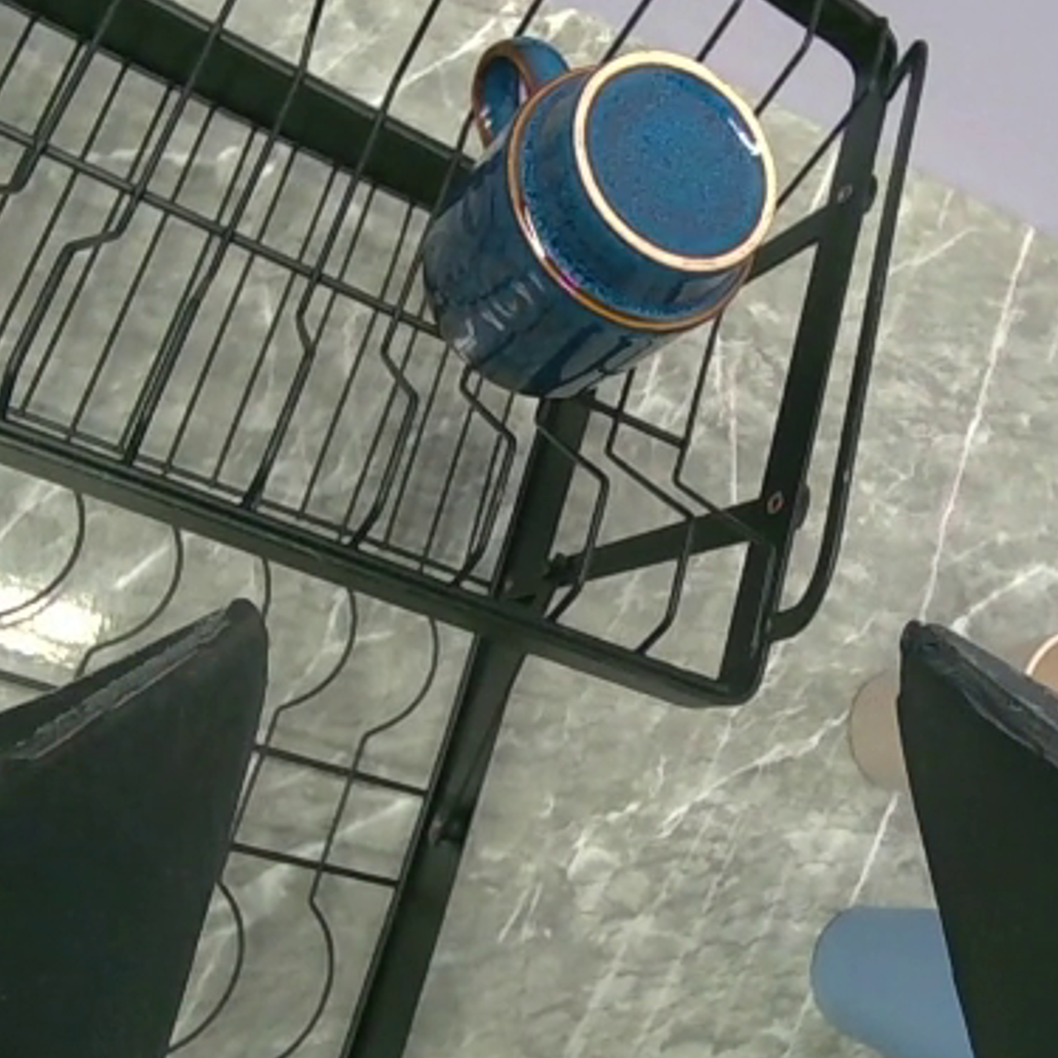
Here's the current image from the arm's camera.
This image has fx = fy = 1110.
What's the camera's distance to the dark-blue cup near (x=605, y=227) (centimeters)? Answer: 22.5 centimetres
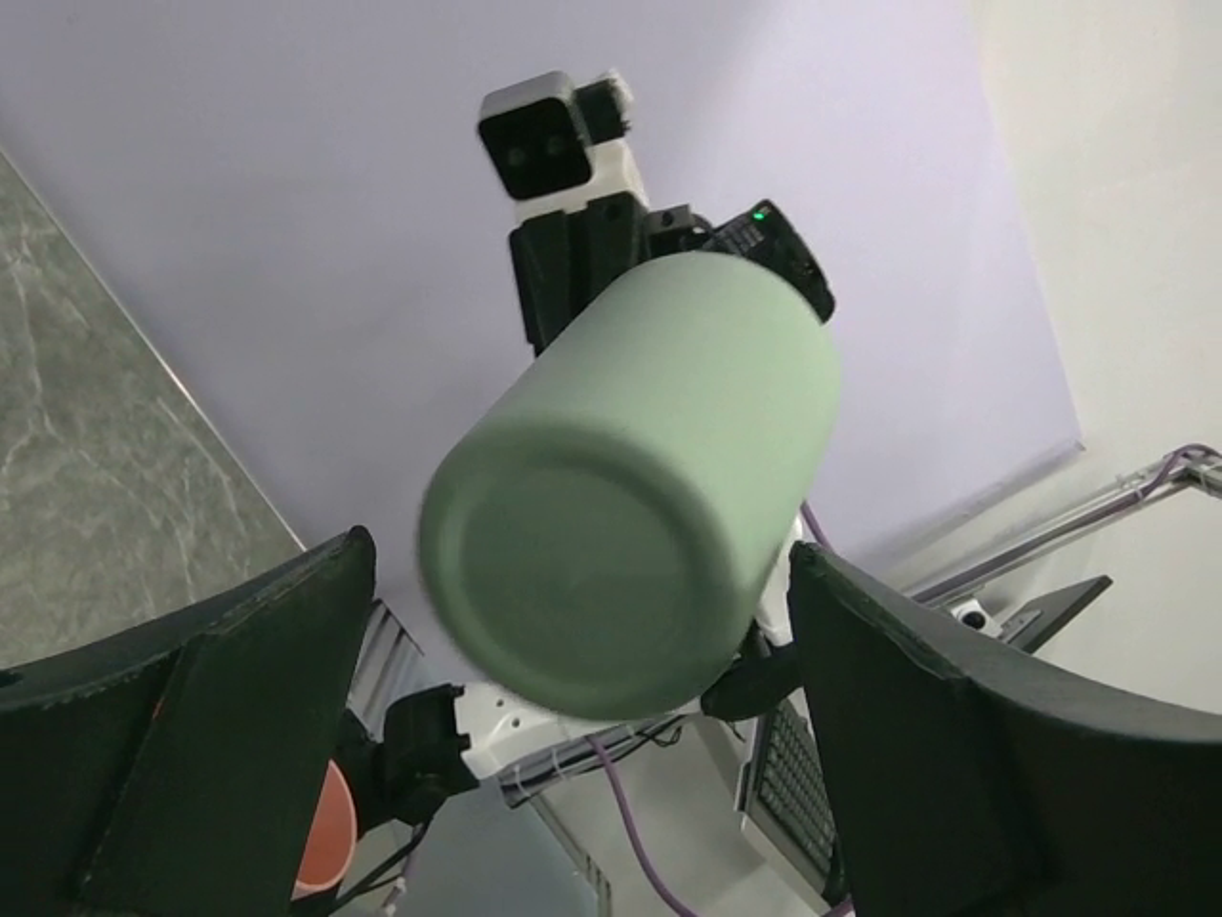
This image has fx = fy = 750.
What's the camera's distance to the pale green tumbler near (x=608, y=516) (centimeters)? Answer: 12.2 centimetres
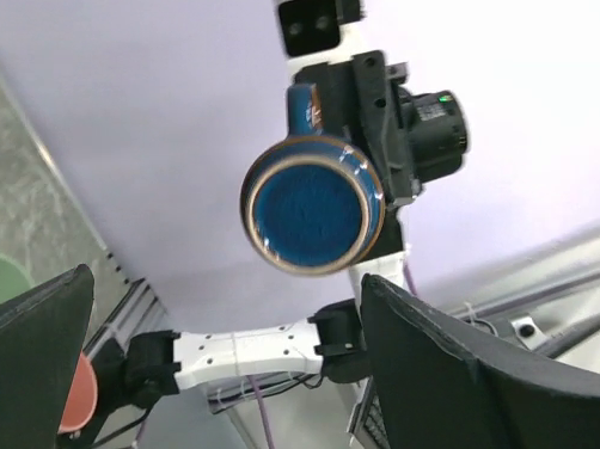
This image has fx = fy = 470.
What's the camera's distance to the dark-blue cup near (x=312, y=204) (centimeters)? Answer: 19.1 centimetres
